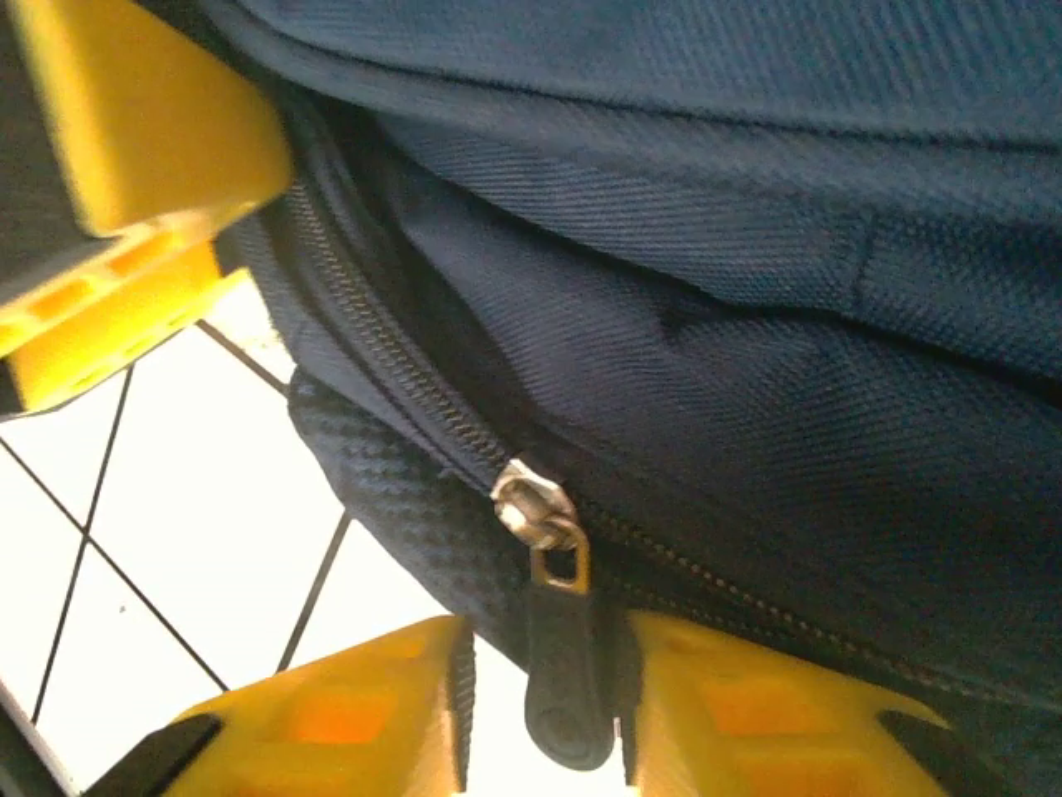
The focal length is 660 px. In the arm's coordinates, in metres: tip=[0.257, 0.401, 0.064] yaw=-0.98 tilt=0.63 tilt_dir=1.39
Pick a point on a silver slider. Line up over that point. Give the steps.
Silver slider: pixel (535, 500)
Going straight down, the gripper lands at: (545, 647)
Gap right in the image ~ 0.001 m
Gap up in the image ~ 0.022 m
Image right, in the arm's axes = (cos(yaw), sin(yaw)) = (cos(-0.98), sin(-0.98)) = (0.557, -0.830)
Image up, in the arm's axes = (-sin(yaw), cos(yaw)) = (0.830, 0.557)
Move = gap right * image right + gap up * image up = 0.001 * (0.557, -0.830) + 0.022 * (0.830, 0.557) = (0.019, 0.011) m
Goal = tip + move = (0.257, 0.401) + (0.019, 0.011) = (0.276, 0.412) m
Distance to move = sqrt(0.019**2 + 0.011**2) = 0.022 m
Lined up already (within 0.02 m)? 0.022 >= 0.02, so no
